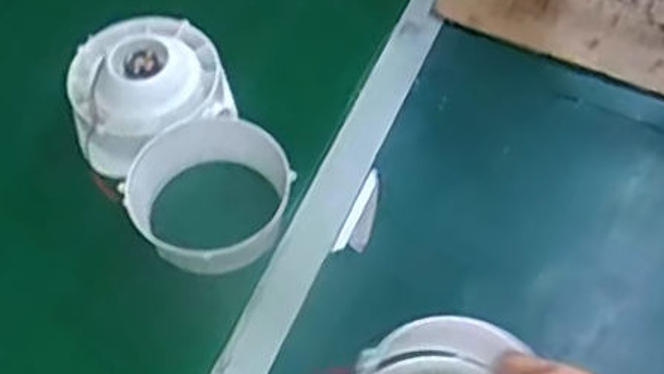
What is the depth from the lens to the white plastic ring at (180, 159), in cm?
71.9
